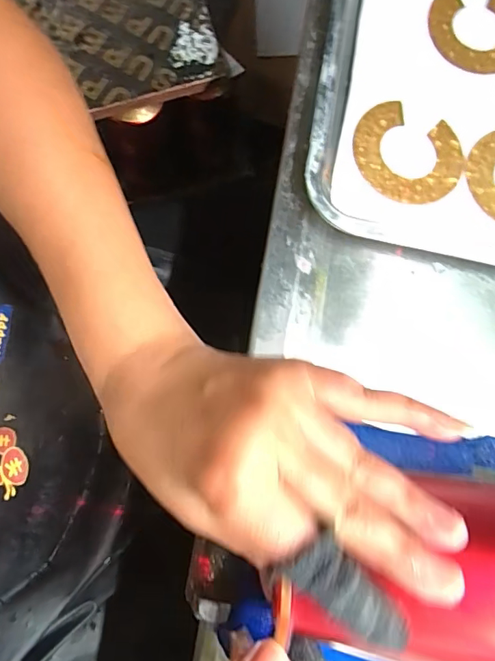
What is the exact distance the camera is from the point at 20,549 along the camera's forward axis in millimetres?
304

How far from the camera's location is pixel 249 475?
0.169 m

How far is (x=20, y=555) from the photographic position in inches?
12.08

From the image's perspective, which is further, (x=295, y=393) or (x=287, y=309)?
(x=287, y=309)

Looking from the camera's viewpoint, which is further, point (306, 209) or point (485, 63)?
point (485, 63)

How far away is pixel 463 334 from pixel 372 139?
0.154m

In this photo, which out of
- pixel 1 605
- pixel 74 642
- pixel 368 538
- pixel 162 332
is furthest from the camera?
pixel 74 642

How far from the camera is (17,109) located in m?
0.230

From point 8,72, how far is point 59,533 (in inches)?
11.57

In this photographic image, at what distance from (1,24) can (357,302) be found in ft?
0.857

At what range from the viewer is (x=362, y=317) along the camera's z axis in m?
0.333

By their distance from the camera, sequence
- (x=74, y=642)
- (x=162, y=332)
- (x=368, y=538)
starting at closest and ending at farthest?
(x=368, y=538) → (x=162, y=332) → (x=74, y=642)

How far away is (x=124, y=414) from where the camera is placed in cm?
20.5

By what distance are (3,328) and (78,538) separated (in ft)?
0.549

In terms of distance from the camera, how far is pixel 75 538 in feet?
1.130

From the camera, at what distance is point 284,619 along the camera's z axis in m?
0.204

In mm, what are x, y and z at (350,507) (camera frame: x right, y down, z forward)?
(38, 66, 182)

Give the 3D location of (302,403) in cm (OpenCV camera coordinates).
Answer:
(2.1, 2.9, 19.0)

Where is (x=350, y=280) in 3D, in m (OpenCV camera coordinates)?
(0.070, -0.035, 0.332)

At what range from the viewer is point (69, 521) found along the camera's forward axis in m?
0.350

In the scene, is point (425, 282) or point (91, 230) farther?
point (425, 282)

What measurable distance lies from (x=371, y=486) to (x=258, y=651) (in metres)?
0.085

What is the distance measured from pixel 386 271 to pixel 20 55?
0.839 ft
